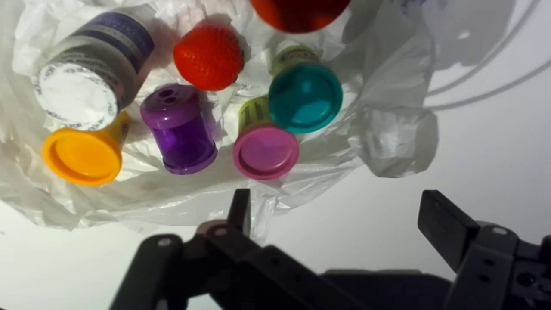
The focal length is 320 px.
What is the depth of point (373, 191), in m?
0.373
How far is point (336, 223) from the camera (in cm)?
40.9
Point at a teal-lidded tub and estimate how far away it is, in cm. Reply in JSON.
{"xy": [305, 98], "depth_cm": 21.1}
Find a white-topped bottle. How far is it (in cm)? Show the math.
Location: (79, 94)
Endpoints: (76, 30), (130, 103)
Apparent span = sqrt((130 - 76)^2 + (103 - 30)^2) = 91 px
Real span ≈ 4.8 cm
Depth = focal length * real span / apparent span = 320 * 4.8 / 91 = 16.9 cm
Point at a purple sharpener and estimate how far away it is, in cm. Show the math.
Location: (181, 133)
Endpoints: (165, 85), (191, 173)
Apparent span = sqrt((191 - 165)^2 + (173 - 85)^2) = 92 px
Real span ≈ 7.1 cm
Depth = focal length * real span / apparent span = 320 * 7.1 / 92 = 24.7 cm
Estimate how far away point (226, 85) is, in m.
0.218
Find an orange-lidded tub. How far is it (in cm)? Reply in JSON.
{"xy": [84, 157], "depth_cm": 23.0}
